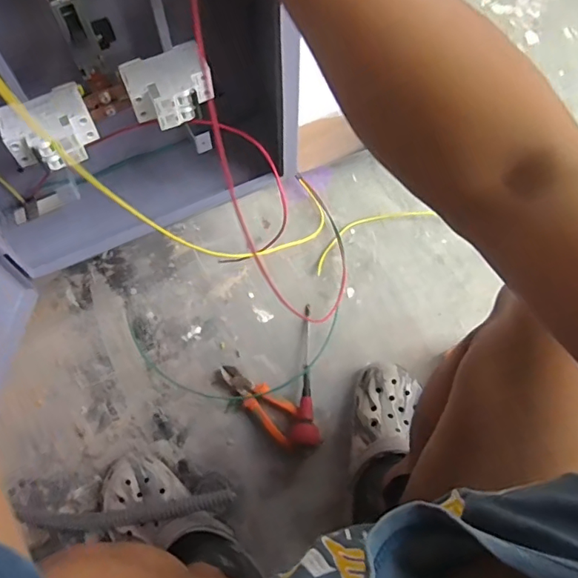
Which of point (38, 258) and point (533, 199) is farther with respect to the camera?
point (38, 258)

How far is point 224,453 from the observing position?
699 mm

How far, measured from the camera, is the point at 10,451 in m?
0.664

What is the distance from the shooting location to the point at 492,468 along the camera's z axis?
1.295 ft

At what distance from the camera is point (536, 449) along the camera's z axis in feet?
1.205

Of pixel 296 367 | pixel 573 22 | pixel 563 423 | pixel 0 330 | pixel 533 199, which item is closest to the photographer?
pixel 533 199

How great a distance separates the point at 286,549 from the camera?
0.664 metres

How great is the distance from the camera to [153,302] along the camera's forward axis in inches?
30.11

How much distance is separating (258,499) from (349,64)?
0.592 meters

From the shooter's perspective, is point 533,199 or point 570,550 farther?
point 533,199

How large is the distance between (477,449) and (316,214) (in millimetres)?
502

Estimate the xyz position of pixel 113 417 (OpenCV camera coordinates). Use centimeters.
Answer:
(-26.6, 19.5, 70.2)

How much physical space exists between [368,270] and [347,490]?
1.146 ft

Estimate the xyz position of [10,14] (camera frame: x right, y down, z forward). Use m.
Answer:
(-0.254, -0.251, 0.424)

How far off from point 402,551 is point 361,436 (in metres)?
0.458

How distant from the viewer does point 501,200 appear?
10.64 inches

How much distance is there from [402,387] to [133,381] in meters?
0.402

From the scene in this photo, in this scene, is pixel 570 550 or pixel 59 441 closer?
pixel 570 550

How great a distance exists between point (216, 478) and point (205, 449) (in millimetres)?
44

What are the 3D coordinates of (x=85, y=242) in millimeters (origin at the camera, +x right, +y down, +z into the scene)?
(-292, -66, 667)

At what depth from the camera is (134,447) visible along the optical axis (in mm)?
690

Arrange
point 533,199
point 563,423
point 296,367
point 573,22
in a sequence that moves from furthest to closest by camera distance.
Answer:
point 573,22
point 296,367
point 563,423
point 533,199

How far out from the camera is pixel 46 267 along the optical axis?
0.644m
